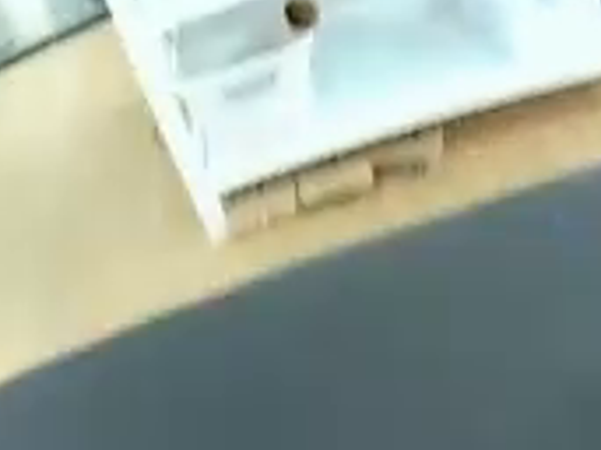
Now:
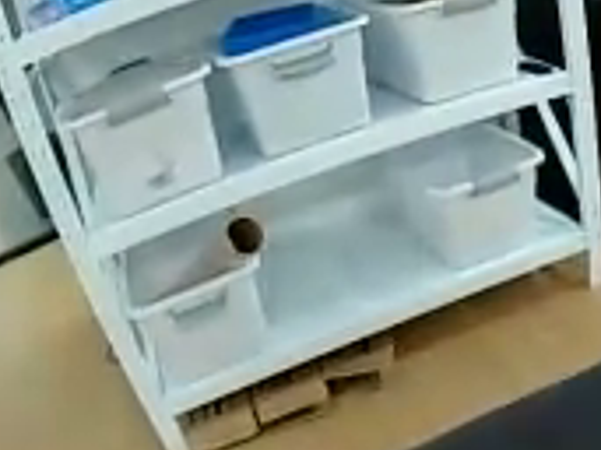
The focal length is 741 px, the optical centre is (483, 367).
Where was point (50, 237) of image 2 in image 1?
[102, 16]
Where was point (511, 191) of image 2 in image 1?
out of view
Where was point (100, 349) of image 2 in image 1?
[145, 124]
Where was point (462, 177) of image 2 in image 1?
out of view
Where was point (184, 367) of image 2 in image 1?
[230, 146]
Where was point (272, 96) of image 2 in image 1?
out of view
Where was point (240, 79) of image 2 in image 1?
out of view
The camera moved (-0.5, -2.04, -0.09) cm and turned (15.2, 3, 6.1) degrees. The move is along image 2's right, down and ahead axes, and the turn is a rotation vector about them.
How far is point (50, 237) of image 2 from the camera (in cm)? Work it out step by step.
Same point in image 1: (102, 16)
Lens distortion: too large to triangulate
Estimated depth: about 279.4 cm
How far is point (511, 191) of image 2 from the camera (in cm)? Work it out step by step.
Same point in image 1: out of view, so can't triangulate
Estimated depth: about 170.3 cm
